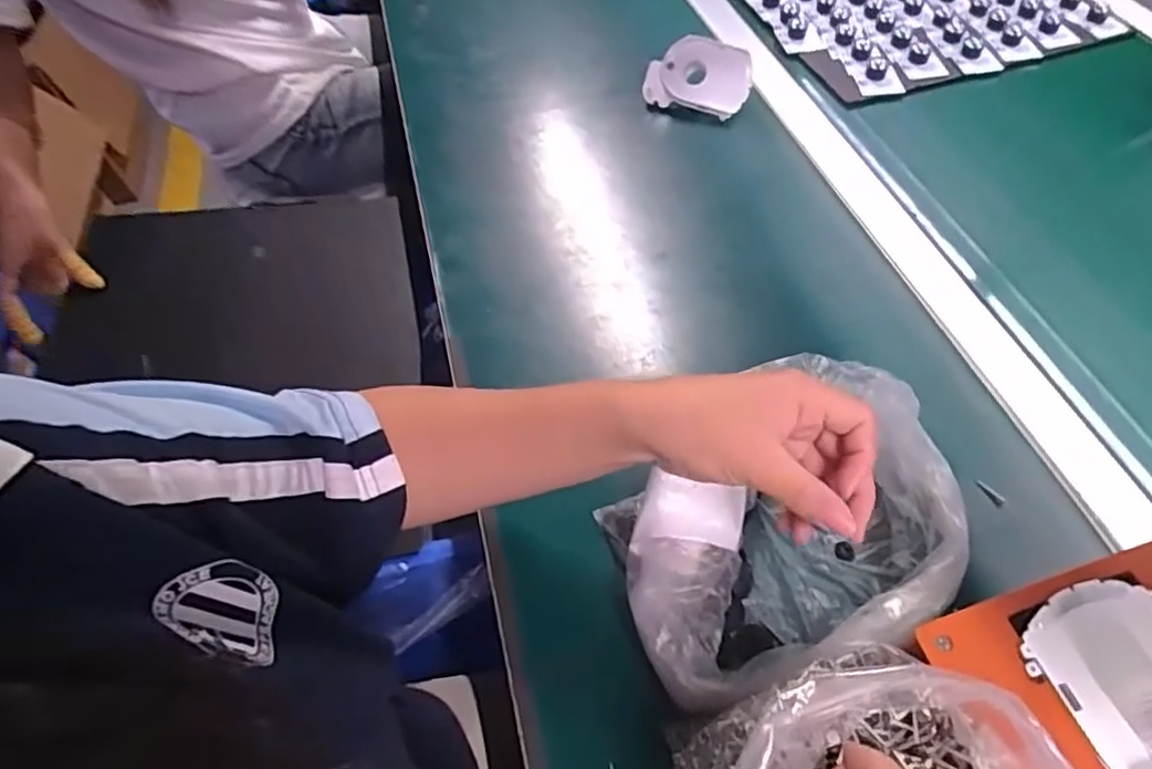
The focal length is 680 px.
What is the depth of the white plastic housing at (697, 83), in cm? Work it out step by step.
Edge pixels: (643, 79), (752, 79)
Real size ≈ 10.8 cm
Apparent size = 752 - 643 = 109 px
Distance from the camera = focal length * real size / apparent size = 680 * 10.8 / 109 = 67.4 cm
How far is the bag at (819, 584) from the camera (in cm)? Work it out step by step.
Edge pixels: (627, 598), (956, 478)
Real size ≈ 19.7 cm
Apparent size = sqrt((956 - 627)^2 + (598 - 478)^2) = 350 px
Distance from the camera = focal length * real size / apparent size = 680 * 19.7 / 350 = 38.3 cm
